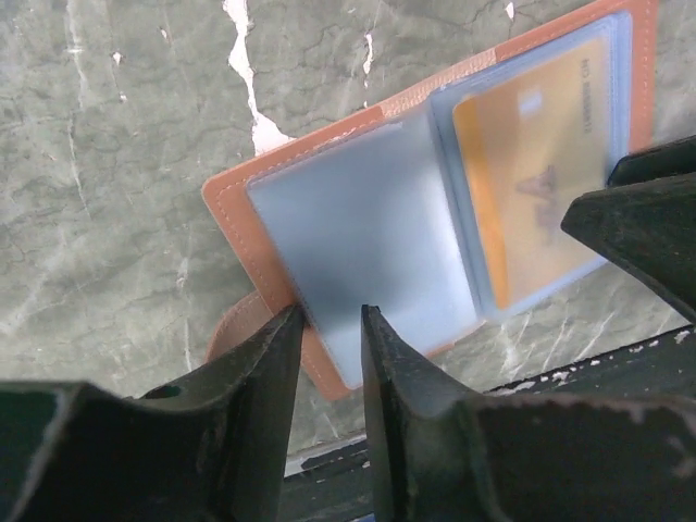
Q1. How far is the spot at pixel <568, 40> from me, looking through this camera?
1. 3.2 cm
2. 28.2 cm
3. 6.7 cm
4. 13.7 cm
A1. 4

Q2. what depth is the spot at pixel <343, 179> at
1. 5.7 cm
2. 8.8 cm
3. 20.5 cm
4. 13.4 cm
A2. 4

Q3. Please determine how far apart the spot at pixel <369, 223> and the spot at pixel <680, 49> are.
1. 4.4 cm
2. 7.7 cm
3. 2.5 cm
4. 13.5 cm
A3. 4

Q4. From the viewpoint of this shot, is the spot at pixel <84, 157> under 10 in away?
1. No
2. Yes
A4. 2

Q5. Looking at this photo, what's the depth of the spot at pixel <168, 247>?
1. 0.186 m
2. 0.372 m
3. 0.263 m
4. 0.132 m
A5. 4

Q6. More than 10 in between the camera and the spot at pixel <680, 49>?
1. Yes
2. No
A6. 2

